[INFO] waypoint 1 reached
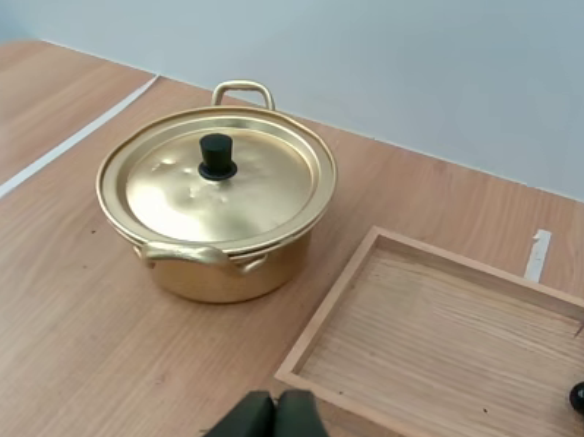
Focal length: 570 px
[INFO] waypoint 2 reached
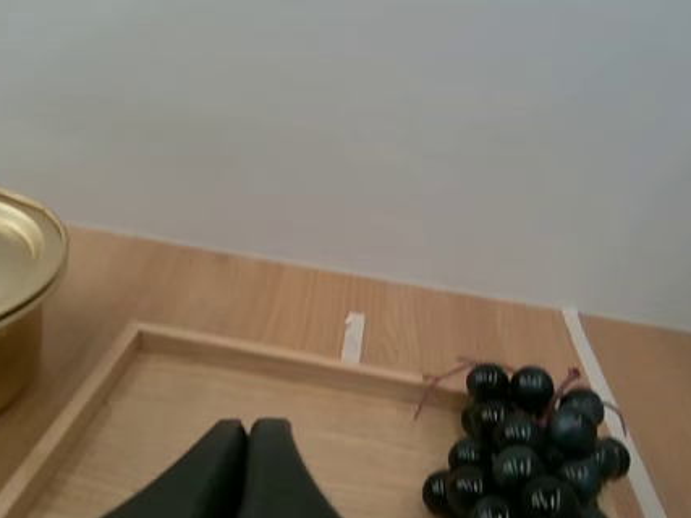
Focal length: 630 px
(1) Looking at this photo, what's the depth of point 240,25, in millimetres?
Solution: 424 mm
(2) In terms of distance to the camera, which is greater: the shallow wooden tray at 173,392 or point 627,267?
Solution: Point 627,267
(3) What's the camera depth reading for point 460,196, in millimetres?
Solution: 465 mm
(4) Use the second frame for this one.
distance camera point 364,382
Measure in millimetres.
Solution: 352 mm
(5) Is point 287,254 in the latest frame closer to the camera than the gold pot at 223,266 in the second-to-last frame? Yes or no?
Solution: No
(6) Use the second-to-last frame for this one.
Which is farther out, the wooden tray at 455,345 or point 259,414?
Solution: The wooden tray at 455,345
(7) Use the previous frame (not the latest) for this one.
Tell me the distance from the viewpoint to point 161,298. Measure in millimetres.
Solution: 427 mm
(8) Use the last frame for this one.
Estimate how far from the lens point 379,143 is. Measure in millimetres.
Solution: 453 mm
